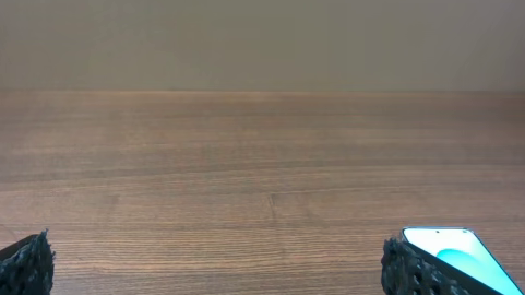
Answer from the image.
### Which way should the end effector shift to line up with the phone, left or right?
right

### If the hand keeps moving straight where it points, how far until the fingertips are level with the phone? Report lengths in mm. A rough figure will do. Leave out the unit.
170

